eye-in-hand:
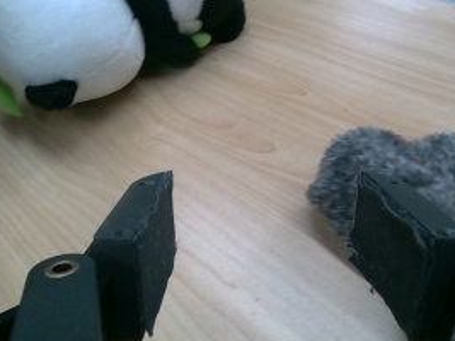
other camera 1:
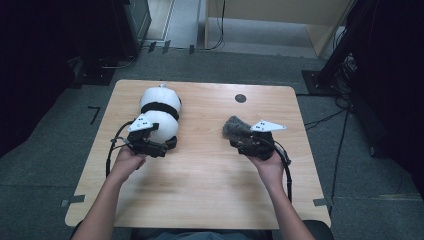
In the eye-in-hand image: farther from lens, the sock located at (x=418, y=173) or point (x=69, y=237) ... point (x=69, y=237)
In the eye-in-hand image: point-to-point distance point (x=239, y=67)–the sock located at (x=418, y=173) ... 20.4 cm
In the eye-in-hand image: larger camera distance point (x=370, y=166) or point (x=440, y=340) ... point (x=370, y=166)
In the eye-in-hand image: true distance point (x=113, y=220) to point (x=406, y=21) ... 36.1 cm
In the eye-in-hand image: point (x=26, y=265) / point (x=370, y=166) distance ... 21.3 cm
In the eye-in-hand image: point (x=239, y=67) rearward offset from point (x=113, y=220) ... 26.0 cm
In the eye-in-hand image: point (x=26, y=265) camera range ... 23.4 cm
